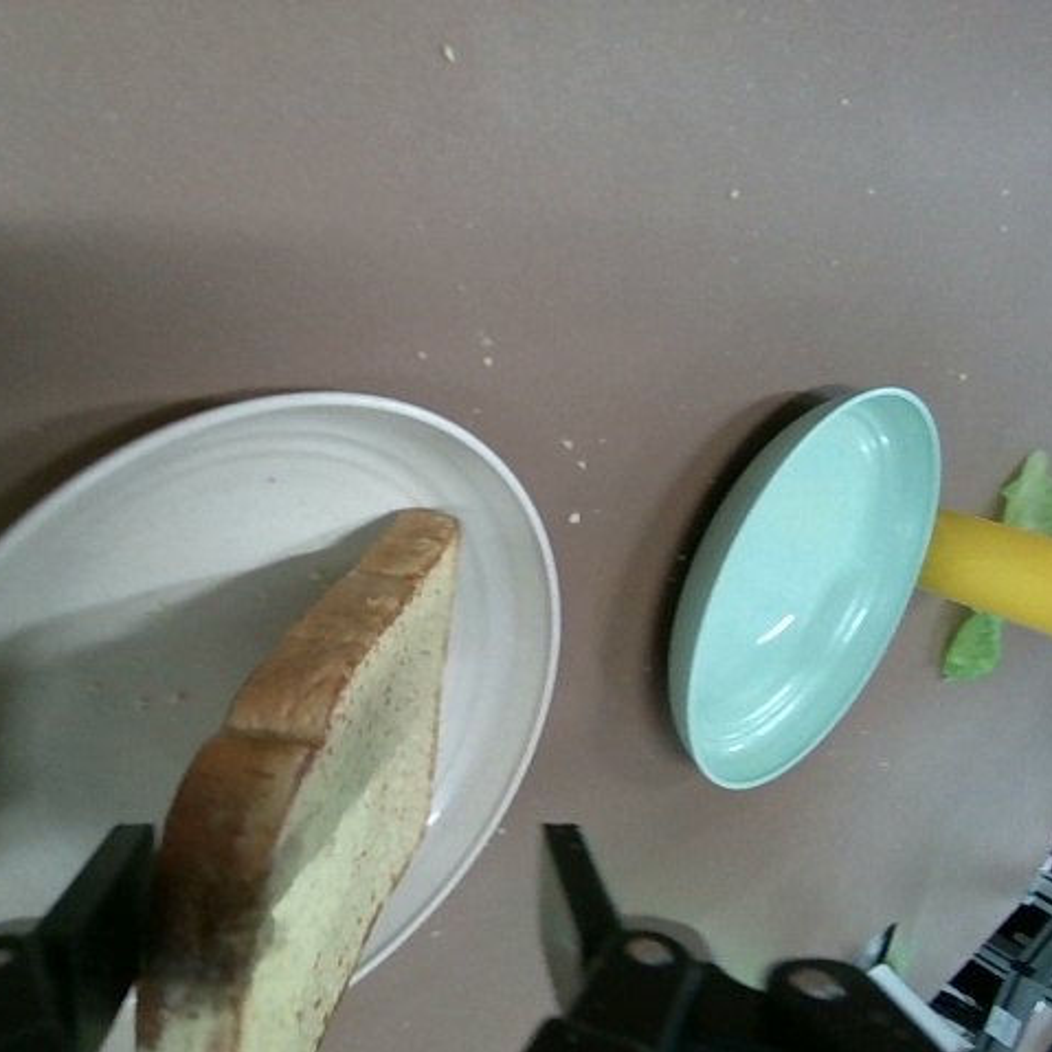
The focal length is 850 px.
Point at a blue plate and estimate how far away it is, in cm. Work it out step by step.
Pixel: (807, 561)
Edge pixels: (709, 779), (889, 388)
Size in pixels = √((889 − 709)² + (779 − 388)²) = 430 px
Real size ≈ 19.3 cm
Distance = focal length × real size ÷ size in pixels = 850 × 19.3 ÷ 430 = 38.2 cm
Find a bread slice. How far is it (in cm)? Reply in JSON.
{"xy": [299, 811], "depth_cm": 14.1}
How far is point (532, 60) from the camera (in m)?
0.23
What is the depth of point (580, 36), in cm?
23.7
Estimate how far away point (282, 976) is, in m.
0.15
